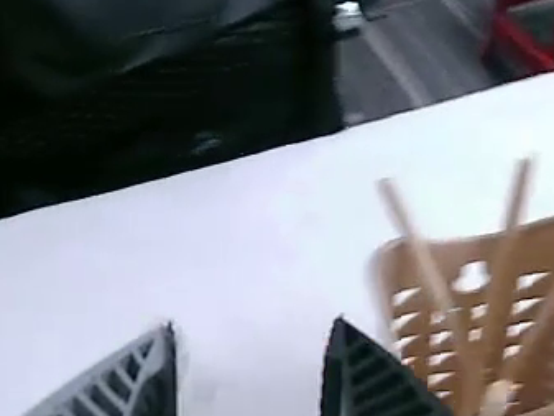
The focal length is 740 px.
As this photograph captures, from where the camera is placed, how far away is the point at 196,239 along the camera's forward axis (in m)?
0.496

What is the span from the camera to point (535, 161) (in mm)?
513

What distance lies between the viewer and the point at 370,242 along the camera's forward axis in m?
0.477

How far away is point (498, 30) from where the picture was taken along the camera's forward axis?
1642 millimetres

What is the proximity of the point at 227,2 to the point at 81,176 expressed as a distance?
0.887 ft

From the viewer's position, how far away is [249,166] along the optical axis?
0.540 m

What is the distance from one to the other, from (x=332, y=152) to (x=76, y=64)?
386mm

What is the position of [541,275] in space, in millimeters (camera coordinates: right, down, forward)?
(98, 25, 287)

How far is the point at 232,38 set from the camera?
842mm

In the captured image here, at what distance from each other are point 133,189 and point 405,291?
30.4 centimetres

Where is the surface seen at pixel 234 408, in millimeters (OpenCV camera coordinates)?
(-23, 109, 404)

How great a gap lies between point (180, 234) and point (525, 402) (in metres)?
0.254

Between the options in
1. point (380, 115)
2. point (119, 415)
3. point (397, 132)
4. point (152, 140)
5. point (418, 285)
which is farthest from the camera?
point (380, 115)

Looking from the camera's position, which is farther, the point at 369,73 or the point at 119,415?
the point at 369,73

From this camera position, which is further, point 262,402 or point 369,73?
point 369,73

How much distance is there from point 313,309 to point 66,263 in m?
0.174

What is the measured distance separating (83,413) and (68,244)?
1.389 feet

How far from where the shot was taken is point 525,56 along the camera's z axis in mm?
1582

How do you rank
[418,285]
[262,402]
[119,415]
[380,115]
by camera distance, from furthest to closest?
[380,115] → [262,402] → [418,285] → [119,415]

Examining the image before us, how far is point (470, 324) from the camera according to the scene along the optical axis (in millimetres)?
297

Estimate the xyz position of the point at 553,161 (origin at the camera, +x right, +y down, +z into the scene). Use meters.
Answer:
(0.181, -0.030, 0.508)

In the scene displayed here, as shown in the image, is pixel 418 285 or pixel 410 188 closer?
pixel 418 285

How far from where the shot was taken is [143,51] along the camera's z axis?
2.644 feet
